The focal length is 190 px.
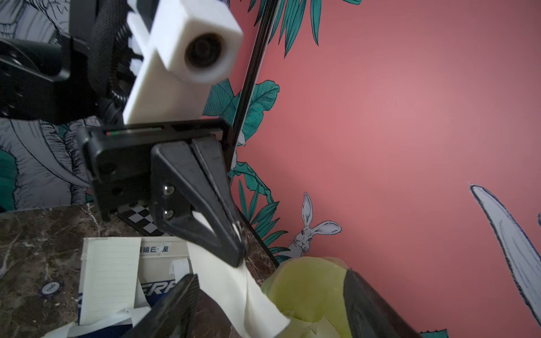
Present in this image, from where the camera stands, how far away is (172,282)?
373 millimetres

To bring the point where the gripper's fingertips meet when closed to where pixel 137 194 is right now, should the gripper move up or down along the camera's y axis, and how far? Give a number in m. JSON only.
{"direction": "up", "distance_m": 0.037}

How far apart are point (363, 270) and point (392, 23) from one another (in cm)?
62.8

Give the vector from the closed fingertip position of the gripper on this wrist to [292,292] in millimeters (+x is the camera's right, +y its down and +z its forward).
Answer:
(56, 203, 339)

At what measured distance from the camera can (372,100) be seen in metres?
0.52

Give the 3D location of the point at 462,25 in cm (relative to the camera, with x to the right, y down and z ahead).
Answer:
(41.5, -29.4, 40.2)

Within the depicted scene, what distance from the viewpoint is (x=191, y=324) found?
0.09 meters

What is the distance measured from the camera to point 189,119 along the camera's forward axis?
0.15 metres

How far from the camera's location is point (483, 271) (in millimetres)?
388

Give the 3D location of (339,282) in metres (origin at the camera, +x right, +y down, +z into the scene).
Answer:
(0.159, 0.223, 0.418)

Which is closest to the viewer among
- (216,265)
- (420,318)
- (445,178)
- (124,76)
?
(216,265)

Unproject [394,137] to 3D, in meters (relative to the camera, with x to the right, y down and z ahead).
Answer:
(0.328, -0.087, 0.491)

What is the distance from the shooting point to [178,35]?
0.272ft

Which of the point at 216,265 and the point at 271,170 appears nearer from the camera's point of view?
the point at 216,265

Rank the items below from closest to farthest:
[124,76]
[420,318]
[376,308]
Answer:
[376,308], [124,76], [420,318]

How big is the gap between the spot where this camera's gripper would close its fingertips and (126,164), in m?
0.10

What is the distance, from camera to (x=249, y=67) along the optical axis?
793 mm

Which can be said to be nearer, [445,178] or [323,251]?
[445,178]

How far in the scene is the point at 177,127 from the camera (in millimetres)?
141

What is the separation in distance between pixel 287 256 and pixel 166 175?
70.6 centimetres

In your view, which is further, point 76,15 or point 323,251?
point 323,251

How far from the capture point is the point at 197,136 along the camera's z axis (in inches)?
5.27

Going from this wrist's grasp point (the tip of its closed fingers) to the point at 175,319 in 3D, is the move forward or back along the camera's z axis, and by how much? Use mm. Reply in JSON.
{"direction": "back", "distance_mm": 22}

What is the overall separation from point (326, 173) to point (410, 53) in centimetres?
35.2

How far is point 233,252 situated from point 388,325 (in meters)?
0.08

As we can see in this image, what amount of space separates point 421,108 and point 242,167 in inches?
26.63

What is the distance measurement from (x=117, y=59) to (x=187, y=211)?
12.3cm
